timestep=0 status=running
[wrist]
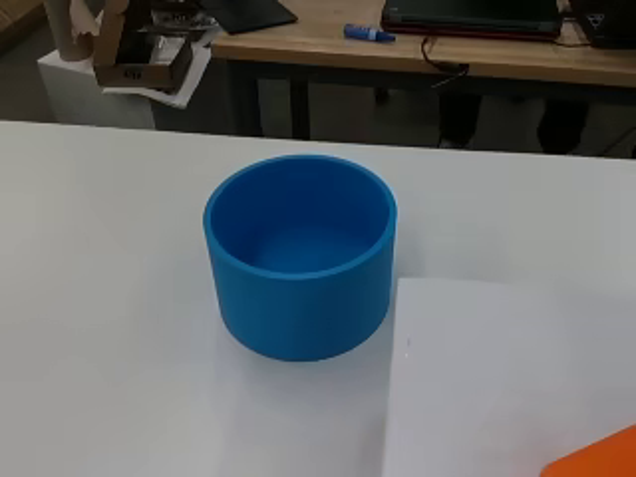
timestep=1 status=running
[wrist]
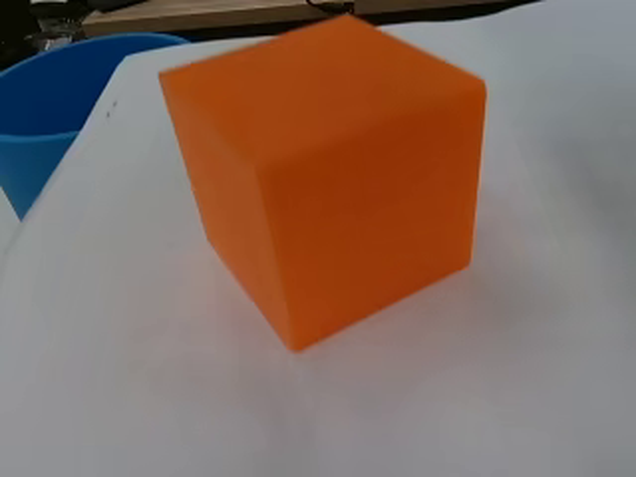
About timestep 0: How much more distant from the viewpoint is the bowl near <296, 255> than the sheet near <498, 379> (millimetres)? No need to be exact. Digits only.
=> 306
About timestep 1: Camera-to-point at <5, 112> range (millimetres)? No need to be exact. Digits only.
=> 450
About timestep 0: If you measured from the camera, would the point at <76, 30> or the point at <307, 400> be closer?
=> point at <307, 400>
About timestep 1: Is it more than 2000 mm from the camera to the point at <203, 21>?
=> Nope
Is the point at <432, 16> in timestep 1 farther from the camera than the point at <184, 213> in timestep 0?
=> Yep
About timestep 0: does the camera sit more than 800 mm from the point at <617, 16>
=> Yep
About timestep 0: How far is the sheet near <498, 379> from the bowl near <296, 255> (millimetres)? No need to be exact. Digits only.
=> 330
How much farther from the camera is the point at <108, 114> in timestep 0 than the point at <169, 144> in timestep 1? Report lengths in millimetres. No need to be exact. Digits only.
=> 1458
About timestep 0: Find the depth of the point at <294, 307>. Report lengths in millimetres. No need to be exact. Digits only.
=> 476
